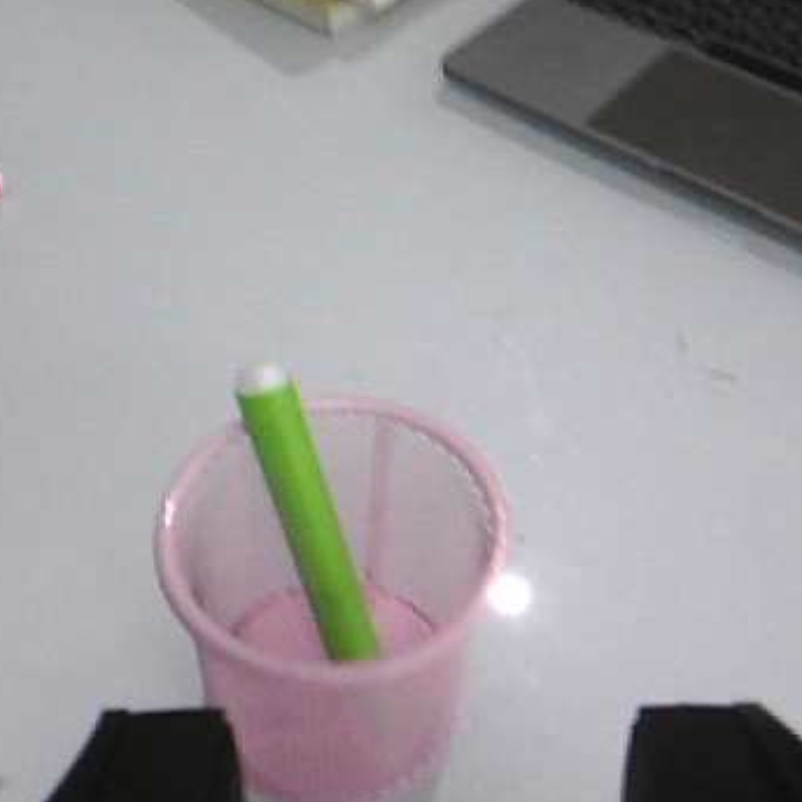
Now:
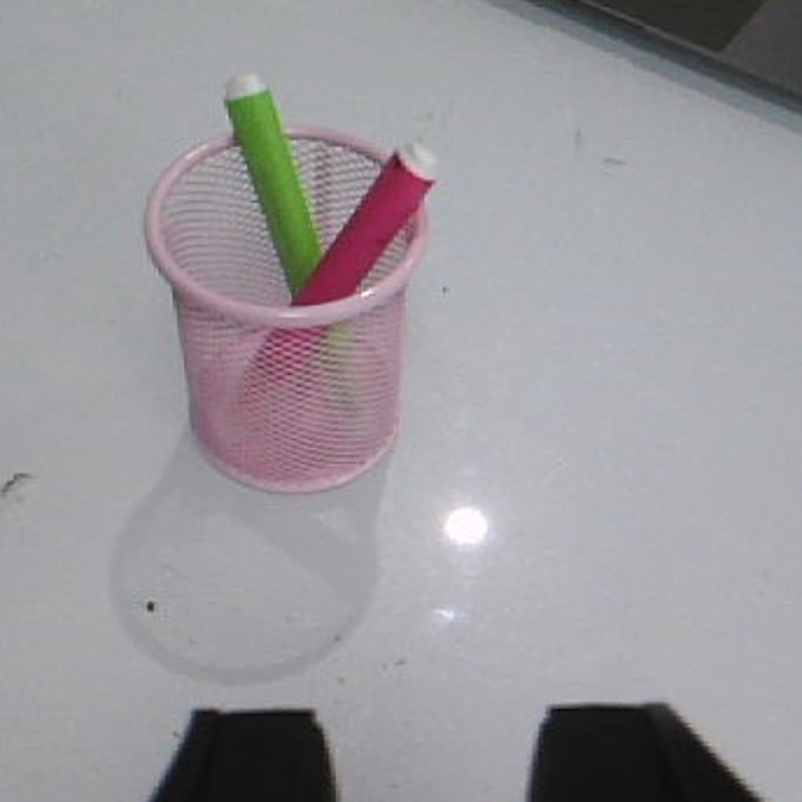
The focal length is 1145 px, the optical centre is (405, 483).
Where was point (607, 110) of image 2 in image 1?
[714, 309]
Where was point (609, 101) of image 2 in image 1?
[717, 297]
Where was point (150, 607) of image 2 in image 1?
out of view
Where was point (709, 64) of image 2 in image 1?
out of view
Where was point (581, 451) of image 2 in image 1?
hidden
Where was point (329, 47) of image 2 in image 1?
[399, 223]
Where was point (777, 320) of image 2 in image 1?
out of view
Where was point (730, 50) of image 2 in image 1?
out of view
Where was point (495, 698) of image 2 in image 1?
out of view
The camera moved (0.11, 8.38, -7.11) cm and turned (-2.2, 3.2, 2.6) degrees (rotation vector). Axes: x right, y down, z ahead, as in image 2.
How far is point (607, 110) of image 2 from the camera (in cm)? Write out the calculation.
Same point in image 1: (714, 309)
Lens distortion: small
With the camera's turn undone = (714, 309) rotated by (2.2, -3.2, -2.6) degrees = (639, 254)
Shift in y = 254 − 110 = 144 px
Pixels from centre = 254 − 483 = -229 px
Depth = (focal length × move down − pixels from centre × move ahead) ÷ shift = (1145 × 8.38 − (-229) × (-7.11)) ÷ 144 = (9595.1 − 1628.19) ÷ 144 = 7966.91 ÷ 144 = 55.3 cm
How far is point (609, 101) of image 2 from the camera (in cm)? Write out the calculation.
Same point in image 1: (717, 297)
Lens distortion: small
With the camera's turn undone = (717, 297) rotated by (2.2, -3.2, -2.6) degrees = (642, 242)
Shift in y = 242 − 101 = 141 px
Pixels from centre = 242 − 483 = -241 px
Depth = (focal length × move down − pixels from centre × move ahead) ÷ shift = (1145 × 8.38 − (-241) × (-7.11)) ÷ 141 = (9595.1 − 1713.51) ÷ 141 = 7881.59 ÷ 141 = 55.9 cm
